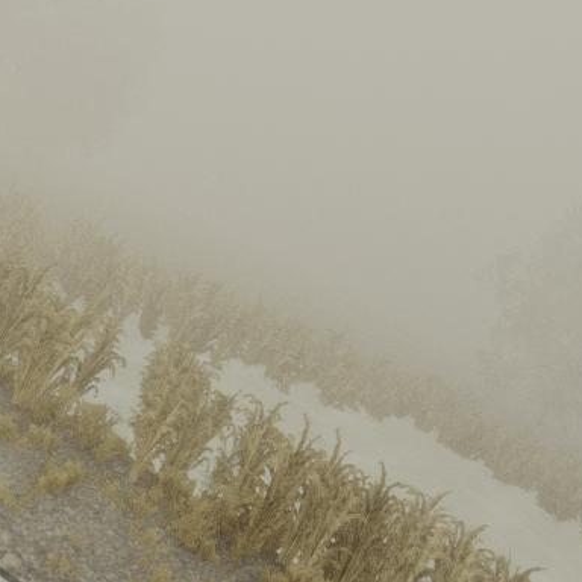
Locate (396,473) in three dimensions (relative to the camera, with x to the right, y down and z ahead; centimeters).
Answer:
(308, 562, 1606)

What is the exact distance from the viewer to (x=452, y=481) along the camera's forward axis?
18429mm

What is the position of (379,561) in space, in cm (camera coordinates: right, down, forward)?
(129, 420, 811)

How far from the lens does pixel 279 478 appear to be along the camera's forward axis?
7.15m

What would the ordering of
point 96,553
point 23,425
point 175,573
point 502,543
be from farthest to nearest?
point 502,543
point 23,425
point 175,573
point 96,553

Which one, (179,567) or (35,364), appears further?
(35,364)

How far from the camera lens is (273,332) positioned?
17.0 metres

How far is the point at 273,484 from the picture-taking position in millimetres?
6637

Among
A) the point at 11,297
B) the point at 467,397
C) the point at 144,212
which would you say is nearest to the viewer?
the point at 11,297

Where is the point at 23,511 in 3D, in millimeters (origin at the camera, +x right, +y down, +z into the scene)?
(-3147, 2580, 5372)

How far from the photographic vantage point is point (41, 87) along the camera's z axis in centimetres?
3206

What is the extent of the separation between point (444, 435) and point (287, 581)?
14980 mm

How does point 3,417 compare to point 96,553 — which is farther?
point 3,417

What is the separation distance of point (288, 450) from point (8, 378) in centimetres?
464

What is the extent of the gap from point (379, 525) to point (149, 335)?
27.2 feet

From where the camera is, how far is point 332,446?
15.2 meters

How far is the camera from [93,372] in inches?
341

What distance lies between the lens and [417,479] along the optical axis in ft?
54.5

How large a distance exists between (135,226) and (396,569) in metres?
25.9

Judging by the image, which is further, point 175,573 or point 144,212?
point 144,212

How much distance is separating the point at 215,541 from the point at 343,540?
2084 millimetres

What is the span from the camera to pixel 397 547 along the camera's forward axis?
8.07m
